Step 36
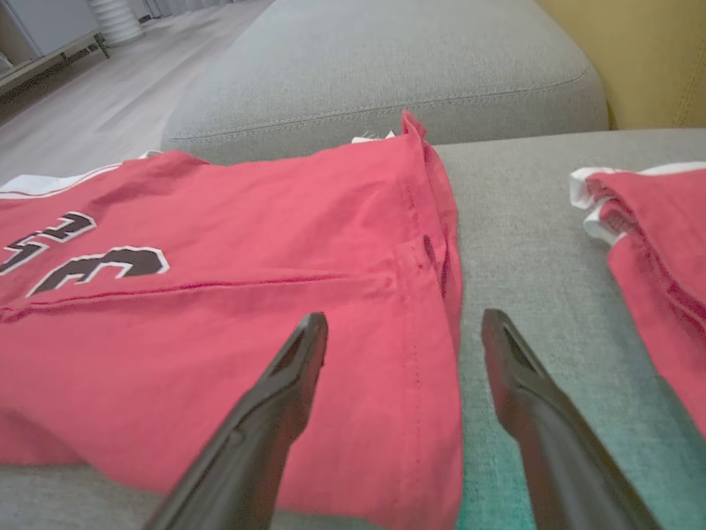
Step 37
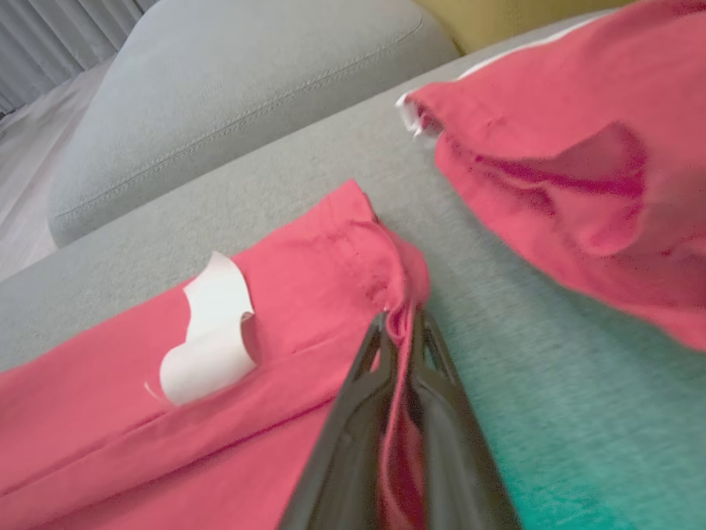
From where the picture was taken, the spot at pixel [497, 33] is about 40.7 centimetres away.
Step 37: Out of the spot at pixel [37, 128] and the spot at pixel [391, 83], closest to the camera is the spot at pixel [391, 83].
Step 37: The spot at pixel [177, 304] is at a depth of 16.5 centimetres.
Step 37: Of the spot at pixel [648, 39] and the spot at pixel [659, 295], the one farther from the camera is the spot at pixel [648, 39].
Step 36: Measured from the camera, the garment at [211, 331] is 16.0 centimetres away.
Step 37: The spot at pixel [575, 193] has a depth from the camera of 9.3 centimetres.
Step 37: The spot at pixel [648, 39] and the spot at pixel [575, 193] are 10.1 centimetres apart.
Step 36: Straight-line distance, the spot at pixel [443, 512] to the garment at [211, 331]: 11.1 centimetres.
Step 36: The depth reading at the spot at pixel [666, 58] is 33.1 centimetres.
